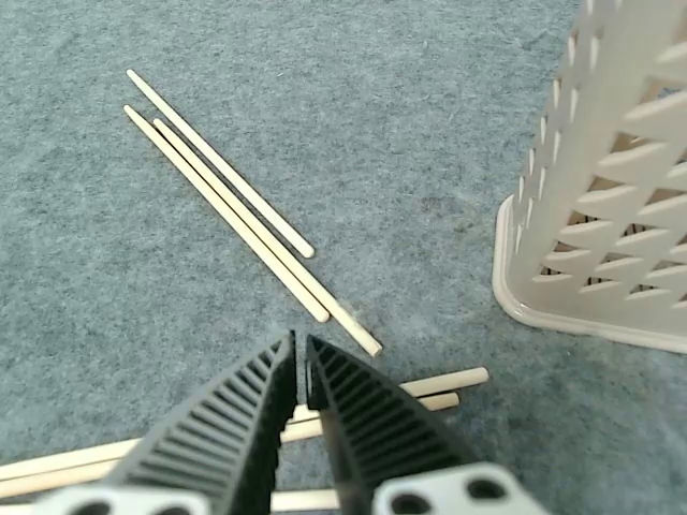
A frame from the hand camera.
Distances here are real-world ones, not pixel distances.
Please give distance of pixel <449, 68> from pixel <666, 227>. About 7.2 inches, straight-line.
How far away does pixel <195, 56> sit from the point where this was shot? It's 11.9 inches away.
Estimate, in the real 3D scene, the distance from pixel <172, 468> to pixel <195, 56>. Roughly 11.1 inches.
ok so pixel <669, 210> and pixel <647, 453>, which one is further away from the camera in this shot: Pixel <647, 453> sits farther back.
